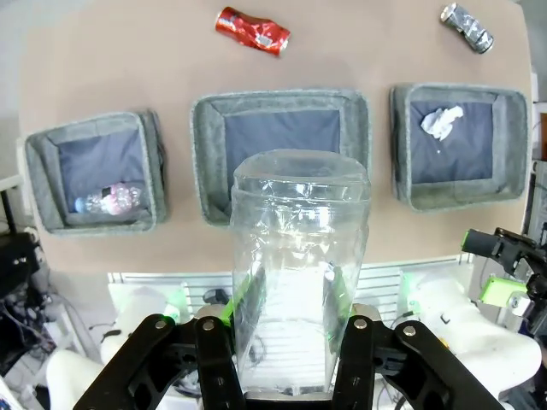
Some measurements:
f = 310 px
Can you tell how far point (x=155, y=269) is from the camera? Tell me briefly.
24.9 inches, roughly.
Guess how far point (x=338, y=124) is from the lens. Tell me briefly.
Roughly 20.9 inches.
Distance of point (x=108, y=14) from the lens? Tell me briefly.
About 18.8 inches.
Can you tell how far point (x=220, y=344) is from the camera? Tell me briefly.
Roughly 3.7 inches from the viewpoint.
